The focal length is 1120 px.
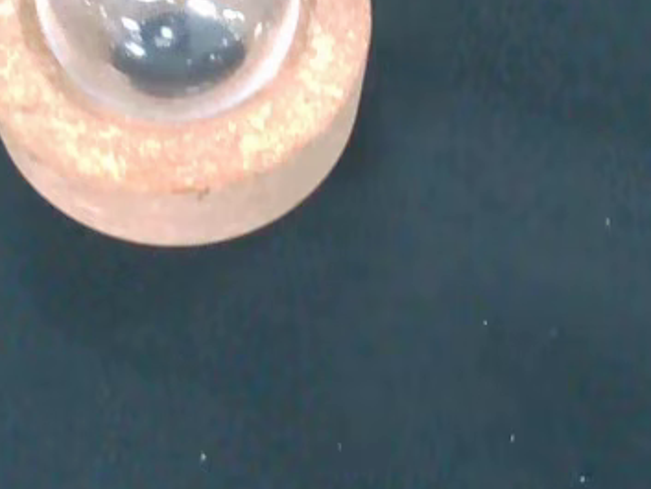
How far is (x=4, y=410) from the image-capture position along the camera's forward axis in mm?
217

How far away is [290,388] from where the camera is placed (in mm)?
223

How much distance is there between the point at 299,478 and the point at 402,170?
69mm

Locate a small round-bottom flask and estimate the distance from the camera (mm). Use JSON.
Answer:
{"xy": [172, 4], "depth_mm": 181}

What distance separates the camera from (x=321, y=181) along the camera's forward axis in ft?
0.770

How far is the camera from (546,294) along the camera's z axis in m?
0.235

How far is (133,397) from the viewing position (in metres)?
0.220

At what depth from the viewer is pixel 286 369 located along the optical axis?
0.224 metres

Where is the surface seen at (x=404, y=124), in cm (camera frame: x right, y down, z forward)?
(1.7, -2.6, 24.6)

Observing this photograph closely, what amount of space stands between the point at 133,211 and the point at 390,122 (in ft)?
0.215

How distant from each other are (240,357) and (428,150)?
61 millimetres

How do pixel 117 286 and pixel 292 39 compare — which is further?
pixel 117 286

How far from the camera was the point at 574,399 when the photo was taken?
0.748ft

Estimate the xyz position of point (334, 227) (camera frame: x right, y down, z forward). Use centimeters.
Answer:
(0.2, -0.3, 23.5)

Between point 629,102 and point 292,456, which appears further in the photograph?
point 629,102

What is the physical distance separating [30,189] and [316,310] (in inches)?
2.52

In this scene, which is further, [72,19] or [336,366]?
[336,366]

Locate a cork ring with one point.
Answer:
(168, 144)

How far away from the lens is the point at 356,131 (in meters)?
0.243
